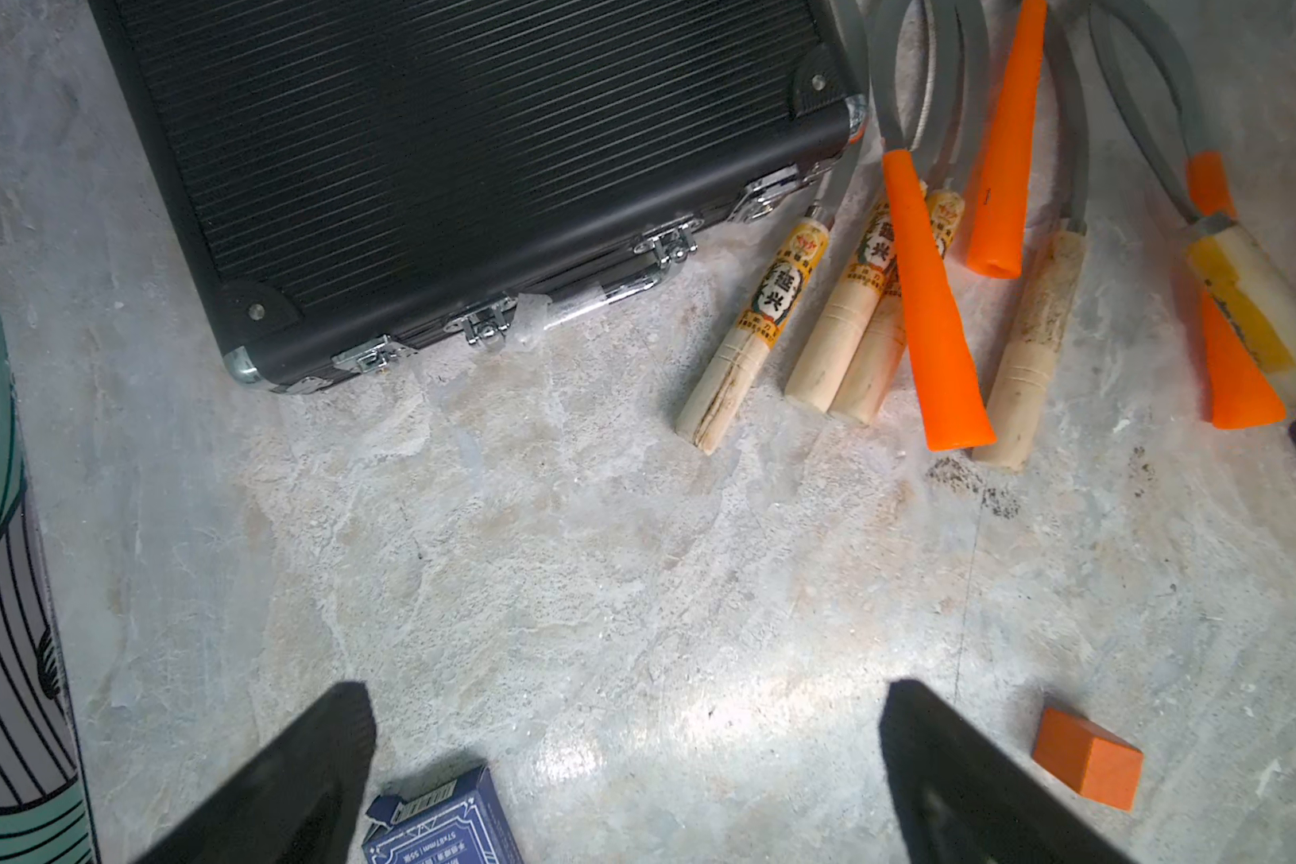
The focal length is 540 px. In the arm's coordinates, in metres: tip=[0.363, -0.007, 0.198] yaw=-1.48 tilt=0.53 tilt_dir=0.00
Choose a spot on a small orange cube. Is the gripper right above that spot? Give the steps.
Small orange cube: pixel (1077, 749)
Going straight down, the gripper lands at: (607, 518)
Gap right in the picture ≈ 0.241 m
Gap up in the picture ≈ -0.111 m
Picture right, in the arm's axes = (cos(yaw), sin(yaw)) = (cos(-1.48), sin(-1.48)) = (0.091, -0.996)
Picture up, in the arm's axes = (-sin(yaw), cos(yaw)) = (0.996, 0.091)
Move = gap right × picture right + gap up × picture up = 0.241 × (0.091, -0.996) + (-0.111) × (0.996, 0.091) = (-0.089, -0.250) m
New position = tip + move = (0.363, -0.007) + (-0.089, -0.250) = (0.274, -0.257) m
Length of the move = √((-0.089)² + (-0.250)²) = 0.265 m
Lined up (within 0.02 m)? 0.265 ≥ 0.02, so no
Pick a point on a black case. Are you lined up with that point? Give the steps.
Black case: pixel (446, 106)
Going straight down, the gripper lands at: (607, 518)
Gap right in the picture ≈ -0.068 m
Gap up in the picture ≈ 0.172 m
Picture right, in the arm's axes = (cos(yaw), sin(yaw)) = (cos(-1.48), sin(-1.48)) = (0.091, -0.996)
Picture up, in the arm's axes = (-sin(yaw), cos(yaw)) = (0.996, 0.091)
Move = gap right × picture right + gap up × picture up = -0.068 × (0.091, -0.996) + 0.172 × (0.996, 0.091) = (0.165, 0.083) m
New position = tip + move = (0.363, -0.007) + (0.165, 0.083) = (0.528, 0.076) m
Length of the move = √(0.165² + 0.083²) = 0.185 m
Lined up (within 0.02 m)? 0.185 ≥ 0.02, so no
